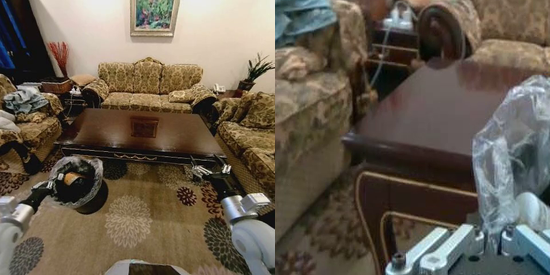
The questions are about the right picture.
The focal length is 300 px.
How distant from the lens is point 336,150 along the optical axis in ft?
5.21

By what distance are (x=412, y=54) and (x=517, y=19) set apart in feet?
2.81

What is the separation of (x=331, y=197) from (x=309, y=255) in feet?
1.02

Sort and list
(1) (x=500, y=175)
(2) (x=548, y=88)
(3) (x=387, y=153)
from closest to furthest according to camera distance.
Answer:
(1) (x=500, y=175) < (2) (x=548, y=88) < (3) (x=387, y=153)

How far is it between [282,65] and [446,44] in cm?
94.2

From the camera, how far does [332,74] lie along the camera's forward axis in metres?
1.54

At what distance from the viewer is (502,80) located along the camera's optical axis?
126.5 cm

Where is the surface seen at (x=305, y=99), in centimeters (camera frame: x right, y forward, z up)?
(-41.3, 129.3, 11.4)

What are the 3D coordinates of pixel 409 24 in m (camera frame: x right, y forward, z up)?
(-0.017, 2.124, 0.592)

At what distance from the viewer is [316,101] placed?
51.85 inches

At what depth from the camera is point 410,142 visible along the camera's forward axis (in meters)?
0.86

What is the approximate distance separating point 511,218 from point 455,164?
0.63 m

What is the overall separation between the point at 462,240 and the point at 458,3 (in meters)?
2.06

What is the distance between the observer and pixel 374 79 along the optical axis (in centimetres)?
223.1

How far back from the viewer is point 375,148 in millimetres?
873

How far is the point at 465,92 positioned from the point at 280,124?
0.67 metres

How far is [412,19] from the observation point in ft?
7.06

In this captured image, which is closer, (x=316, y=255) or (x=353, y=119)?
(x=316, y=255)

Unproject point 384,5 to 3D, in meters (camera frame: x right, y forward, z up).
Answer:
(-0.206, 2.348, 0.757)

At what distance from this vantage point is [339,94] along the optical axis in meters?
1.44

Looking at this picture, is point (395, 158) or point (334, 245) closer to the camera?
point (395, 158)

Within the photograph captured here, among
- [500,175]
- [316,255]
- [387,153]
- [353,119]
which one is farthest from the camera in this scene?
[353,119]
